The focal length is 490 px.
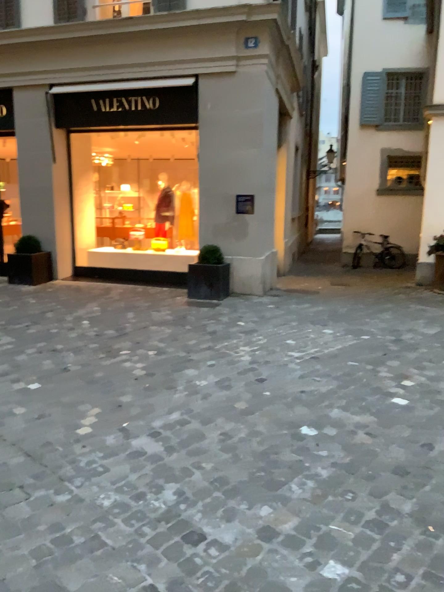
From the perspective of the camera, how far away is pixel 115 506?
2.19 meters

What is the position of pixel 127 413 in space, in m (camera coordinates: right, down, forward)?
(-0.60, 0.79, 3.14)

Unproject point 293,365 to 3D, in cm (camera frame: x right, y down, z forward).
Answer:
(60, 63, 409)

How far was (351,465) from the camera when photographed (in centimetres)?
254

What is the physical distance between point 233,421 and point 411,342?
257 cm

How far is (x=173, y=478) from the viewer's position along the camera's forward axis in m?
2.41

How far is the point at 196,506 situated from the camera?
7.18ft

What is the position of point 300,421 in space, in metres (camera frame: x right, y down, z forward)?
(0.49, 0.81, 3.05)

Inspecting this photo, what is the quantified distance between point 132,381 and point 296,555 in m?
2.07

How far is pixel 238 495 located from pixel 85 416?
4.12 ft

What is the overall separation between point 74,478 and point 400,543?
150cm

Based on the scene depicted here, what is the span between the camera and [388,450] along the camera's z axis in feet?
8.78

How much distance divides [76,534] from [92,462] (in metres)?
0.56

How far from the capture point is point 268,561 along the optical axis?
1.87 meters

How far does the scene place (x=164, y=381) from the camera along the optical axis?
12.2 feet

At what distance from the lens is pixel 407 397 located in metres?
3.40

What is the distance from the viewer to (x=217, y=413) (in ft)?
10.4
